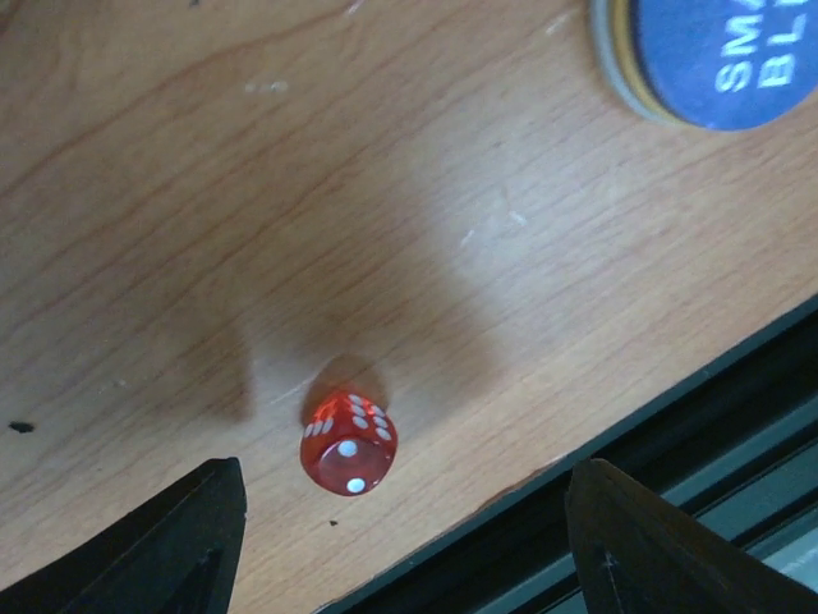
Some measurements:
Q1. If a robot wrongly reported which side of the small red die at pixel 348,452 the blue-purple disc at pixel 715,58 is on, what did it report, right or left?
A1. left

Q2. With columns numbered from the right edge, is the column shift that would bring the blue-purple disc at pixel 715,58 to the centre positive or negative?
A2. positive

